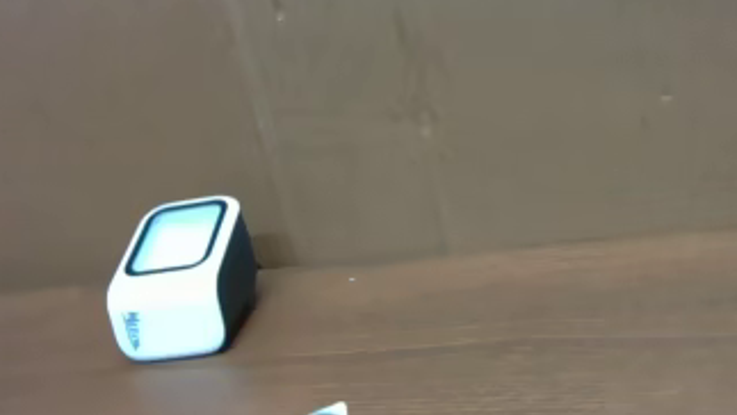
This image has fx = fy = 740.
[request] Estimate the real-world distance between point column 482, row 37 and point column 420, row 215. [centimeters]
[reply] about 16.2 centimeters
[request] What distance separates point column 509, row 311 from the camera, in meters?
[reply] about 0.531 meters
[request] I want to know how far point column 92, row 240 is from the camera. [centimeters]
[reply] about 79.2 centimeters
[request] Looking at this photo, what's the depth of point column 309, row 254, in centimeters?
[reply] about 70.7 centimeters
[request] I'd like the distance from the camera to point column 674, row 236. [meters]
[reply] about 0.583 meters
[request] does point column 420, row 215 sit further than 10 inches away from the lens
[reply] yes
